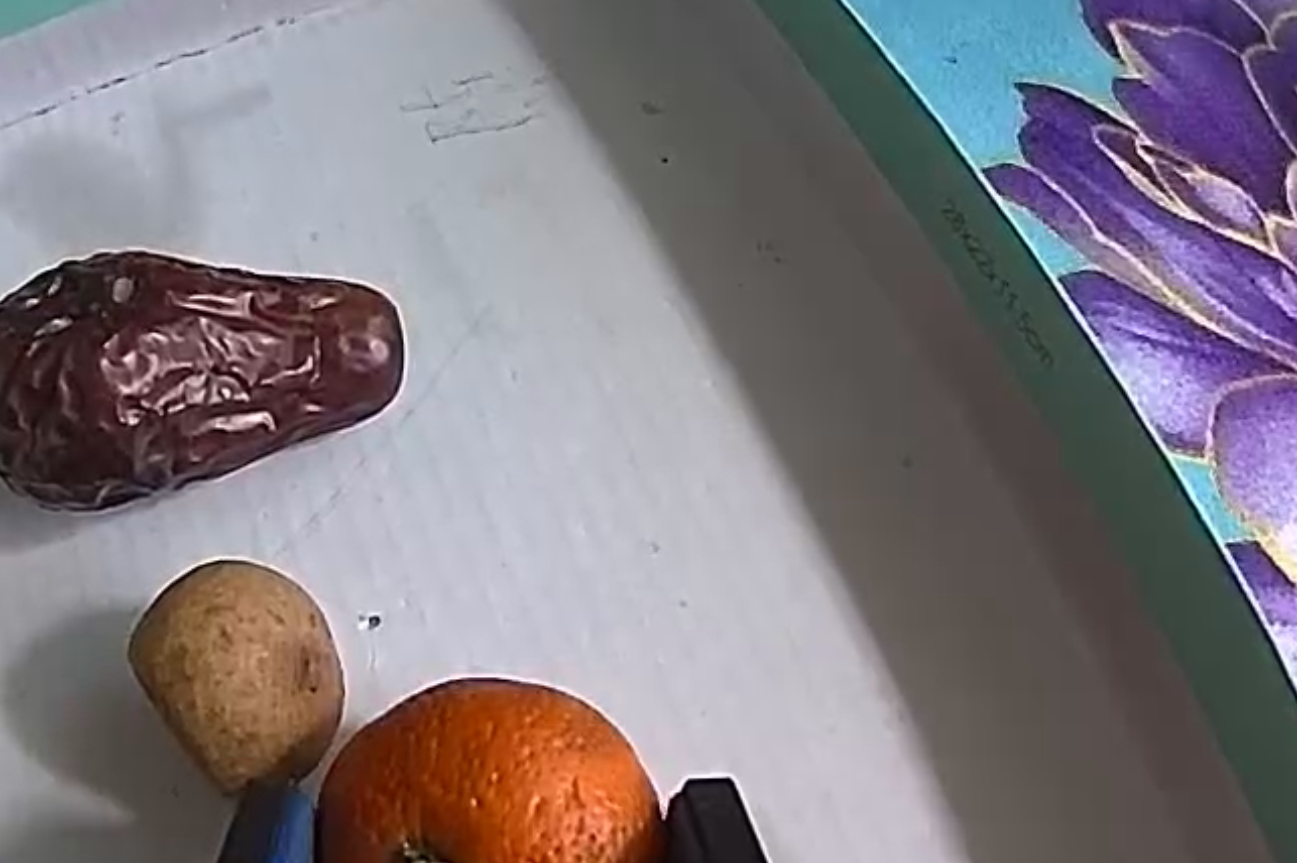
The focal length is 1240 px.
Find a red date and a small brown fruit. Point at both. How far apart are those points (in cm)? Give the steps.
Red date: at (138, 374), depth ≈ 14.7 cm
Small brown fruit: at (239, 664), depth ≈ 13.4 cm
Gap across the image ≈ 3.7 cm
Depth gap = 14.7 − 13.4 = 1.3 cm
Total distance = √(gap across the image² + depth gap²) = √(3.7² + 1.3²) = 3.9 cm
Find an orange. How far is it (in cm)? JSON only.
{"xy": [485, 837], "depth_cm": 11.2}
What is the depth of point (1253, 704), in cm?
12.0
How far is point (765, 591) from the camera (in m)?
0.155
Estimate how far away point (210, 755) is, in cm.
13.4
